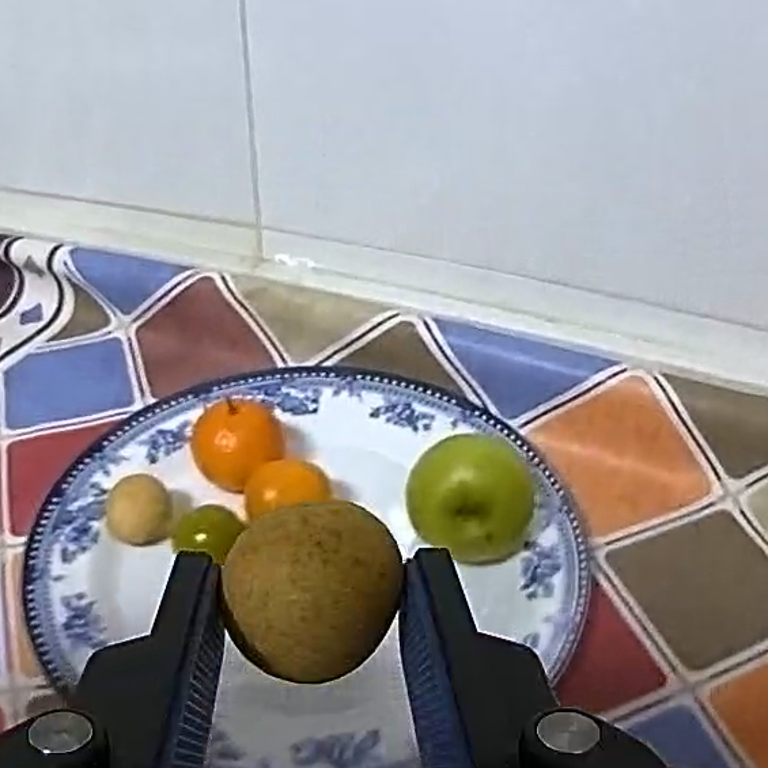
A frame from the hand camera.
Operator: Grasp planning: width of the small brownish-yellow fruit at (310, 575)? Write numbers in words.
Robot: twenty-five millimetres
Operator: What's the camera's distance to the small brownish-yellow fruit at (310, 575)? Write numbers in words.
Robot: one hundred nine millimetres
Operator: need distance the small brownish-yellow fruit at (310, 575) to the green apple at (469, 495)
Write numbers in words.
Robot: one hundred ninety-eight millimetres
